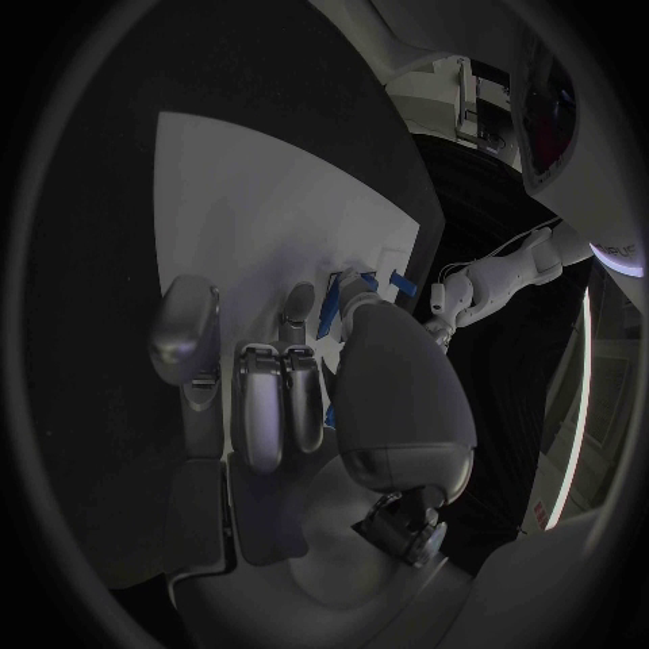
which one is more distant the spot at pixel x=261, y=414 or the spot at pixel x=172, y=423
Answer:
The spot at pixel x=172, y=423 is further away.
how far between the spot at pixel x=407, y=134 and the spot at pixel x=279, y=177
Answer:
Roughly 19.9 centimetres in a straight line.
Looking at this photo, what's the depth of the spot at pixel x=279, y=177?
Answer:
It's about 9.1 centimetres away.
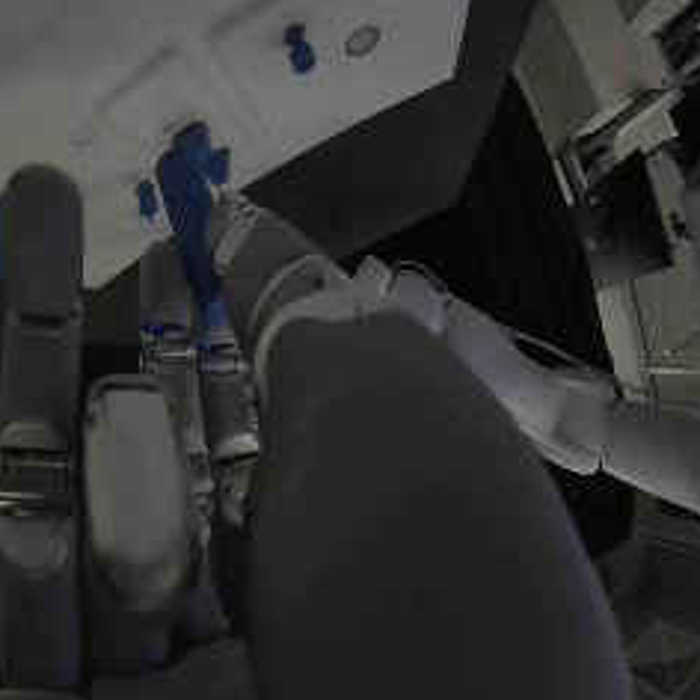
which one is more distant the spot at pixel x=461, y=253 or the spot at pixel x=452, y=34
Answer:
The spot at pixel x=461, y=253 is further away.
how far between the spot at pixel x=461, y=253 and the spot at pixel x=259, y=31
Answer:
Roughly 124.3 centimetres in a straight line.
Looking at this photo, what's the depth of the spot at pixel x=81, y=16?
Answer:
It's about 12.1 centimetres away.
